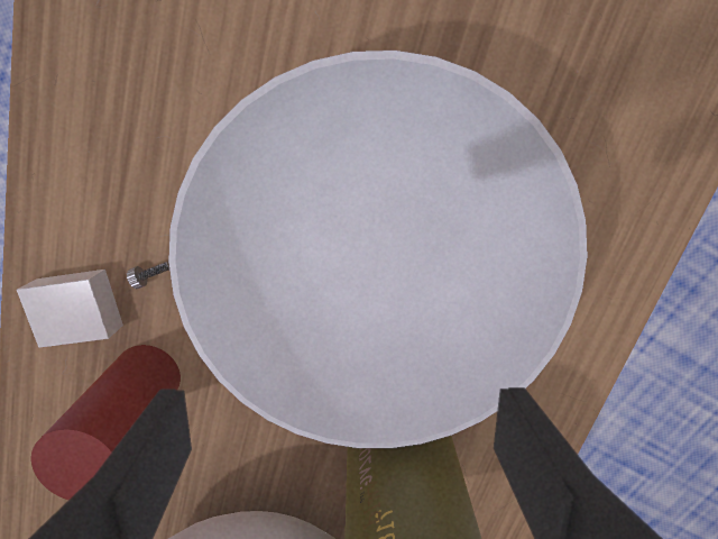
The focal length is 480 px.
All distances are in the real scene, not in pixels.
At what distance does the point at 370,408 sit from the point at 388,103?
0.154m

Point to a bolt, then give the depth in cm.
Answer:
(143,275), 25.9 cm

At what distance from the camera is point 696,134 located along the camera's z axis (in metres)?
0.246

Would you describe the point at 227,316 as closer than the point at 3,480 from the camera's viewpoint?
Yes

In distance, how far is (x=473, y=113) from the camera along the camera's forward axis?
0.210 metres

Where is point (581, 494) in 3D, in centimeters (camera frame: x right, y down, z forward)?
(3.6, 3.7, 8.0)

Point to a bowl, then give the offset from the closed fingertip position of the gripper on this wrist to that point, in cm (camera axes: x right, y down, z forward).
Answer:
[377, 248], offset (1.4, -4.6, 14.8)

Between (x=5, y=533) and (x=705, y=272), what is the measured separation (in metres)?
0.479

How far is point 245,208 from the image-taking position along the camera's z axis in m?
0.237

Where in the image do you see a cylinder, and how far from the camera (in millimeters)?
(101, 419), 216 millimeters

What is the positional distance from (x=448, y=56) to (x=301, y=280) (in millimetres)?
135

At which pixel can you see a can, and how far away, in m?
(408, 493), 0.223 m

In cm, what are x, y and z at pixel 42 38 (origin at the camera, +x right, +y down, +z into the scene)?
(-15.6, -11.4, 22.8)

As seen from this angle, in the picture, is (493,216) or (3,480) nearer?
(493,216)

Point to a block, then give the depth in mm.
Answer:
(71, 308), 254 mm

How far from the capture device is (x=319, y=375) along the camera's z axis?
26.1 centimetres

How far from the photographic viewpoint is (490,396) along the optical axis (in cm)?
23.9

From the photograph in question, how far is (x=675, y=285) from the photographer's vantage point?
27.1 centimetres

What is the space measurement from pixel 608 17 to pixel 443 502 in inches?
9.34

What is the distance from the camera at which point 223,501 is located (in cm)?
31.8

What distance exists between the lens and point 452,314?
264 millimetres
